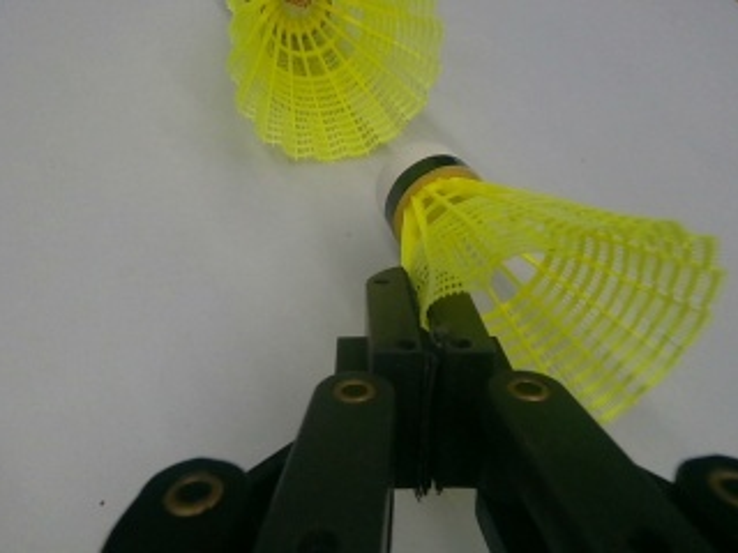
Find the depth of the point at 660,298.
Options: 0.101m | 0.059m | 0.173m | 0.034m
0.101m
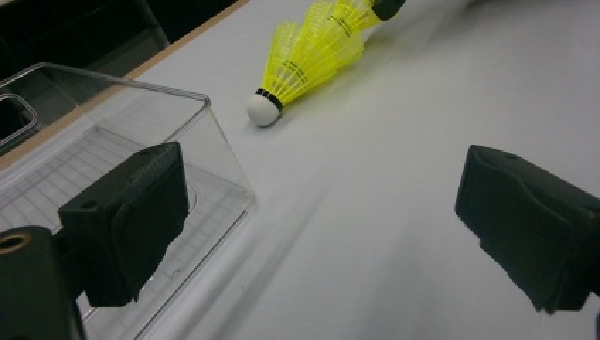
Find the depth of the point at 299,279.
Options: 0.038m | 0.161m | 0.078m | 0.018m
0.161m
